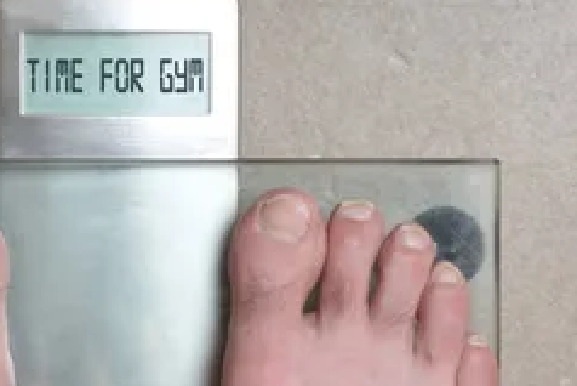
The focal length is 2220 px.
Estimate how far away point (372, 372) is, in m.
0.922
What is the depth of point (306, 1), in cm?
90.3
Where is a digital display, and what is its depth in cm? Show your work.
Position in the image: (117, 74)
Opposite edges: (23, 74), (212, 74)
Span in pixels = 212 - 23 = 189 px
True span ≈ 7.6 cm
Distance from the camera = focal length · true span / span in pixels = 2220 · 7.6 / 189 = 89.3 cm
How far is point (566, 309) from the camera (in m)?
0.906
